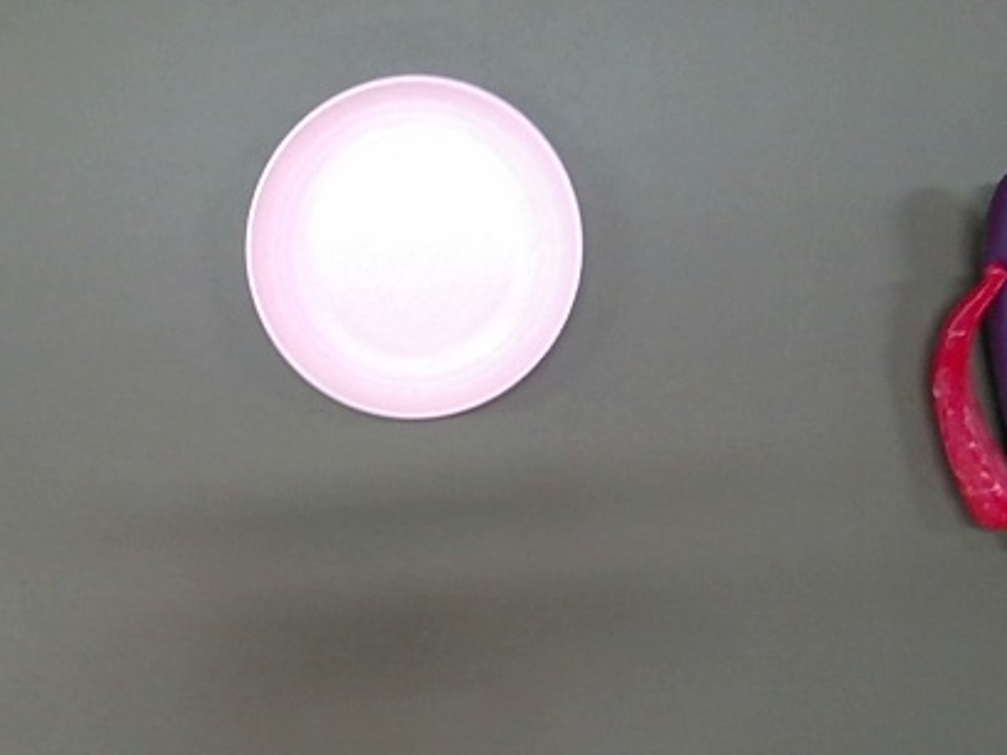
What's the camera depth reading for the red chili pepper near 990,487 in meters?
0.564m
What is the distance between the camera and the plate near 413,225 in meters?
0.573m
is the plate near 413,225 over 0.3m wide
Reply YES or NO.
NO
